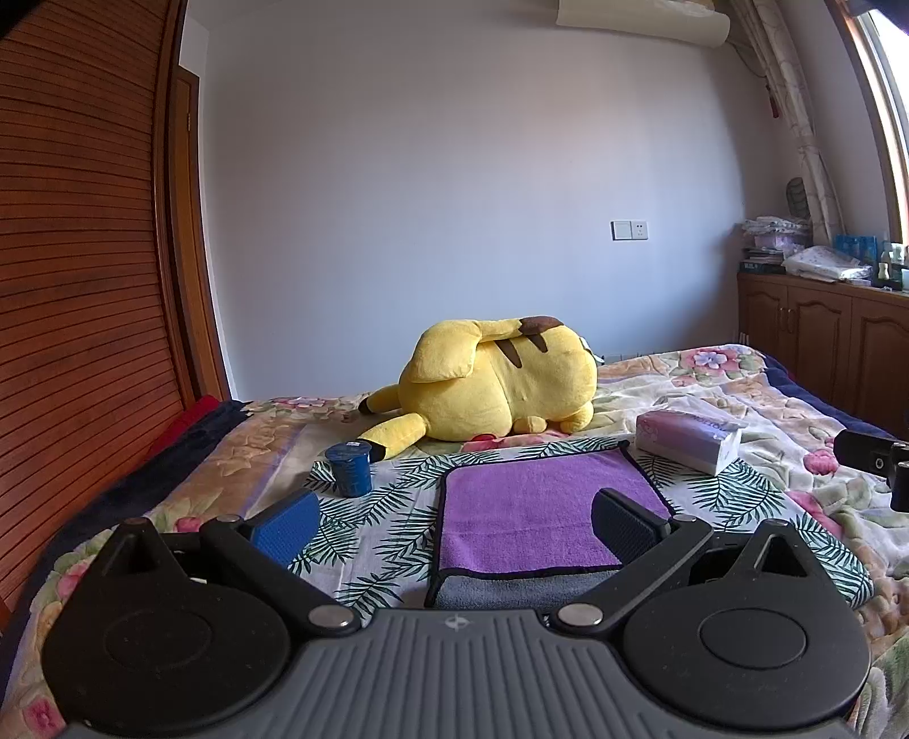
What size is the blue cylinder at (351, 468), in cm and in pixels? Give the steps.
Physical size: about 8.2 cm
Endpoints: (346, 442), (357, 496)
Size in pixels = sqrt((357 - 346)^2 + (496 - 442)^2) = 55 px
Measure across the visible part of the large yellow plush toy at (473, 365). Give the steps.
Physical size: about 21.8 cm
Endpoints: (467, 320), (483, 433)
Size in pixels = sqrt((483 - 467)^2 + (433 - 320)^2) = 114 px
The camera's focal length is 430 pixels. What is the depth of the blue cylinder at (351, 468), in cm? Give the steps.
Distance = focal length * physical size / size in pixels = 430 * 8.2 / 55 = 64.1 cm
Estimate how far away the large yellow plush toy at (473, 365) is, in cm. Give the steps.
Distance = focal length * physical size / size in pixels = 430 * 21.8 / 114 = 82.2 cm
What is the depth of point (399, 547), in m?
0.479
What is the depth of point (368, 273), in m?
1.775
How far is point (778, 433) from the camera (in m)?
0.642
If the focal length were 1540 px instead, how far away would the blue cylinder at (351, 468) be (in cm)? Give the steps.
Distance = focal length * physical size / size in pixels = 1540 * 8.2 / 55 = 229.6 cm
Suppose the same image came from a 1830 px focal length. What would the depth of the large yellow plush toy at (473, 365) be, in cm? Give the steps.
Distance = focal length * physical size / size in pixels = 1830 * 21.8 / 114 = 349.9 cm
